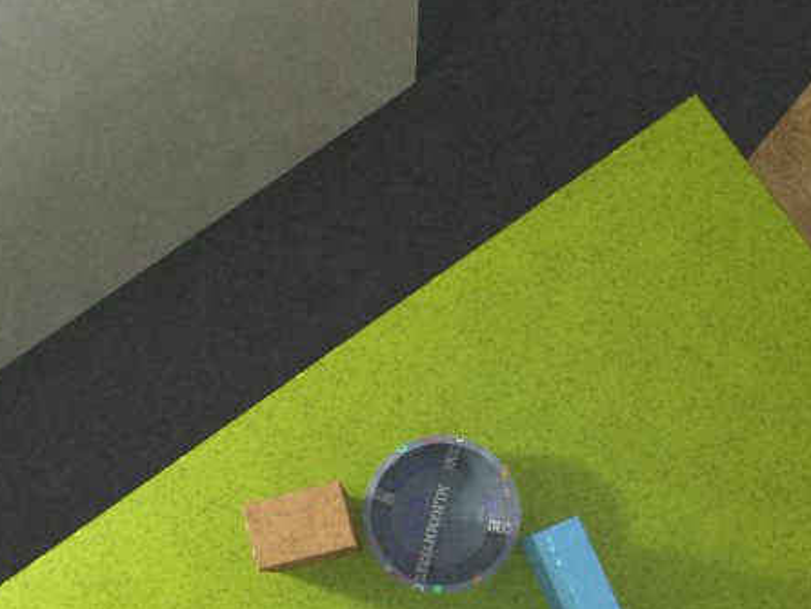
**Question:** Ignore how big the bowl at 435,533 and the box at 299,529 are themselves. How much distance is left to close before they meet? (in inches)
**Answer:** 0.2

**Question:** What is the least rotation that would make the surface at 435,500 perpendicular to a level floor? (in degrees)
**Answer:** 90

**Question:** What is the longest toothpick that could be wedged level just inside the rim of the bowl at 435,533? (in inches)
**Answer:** 3.3

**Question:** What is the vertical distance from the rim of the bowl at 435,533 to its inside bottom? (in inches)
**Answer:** 1.4

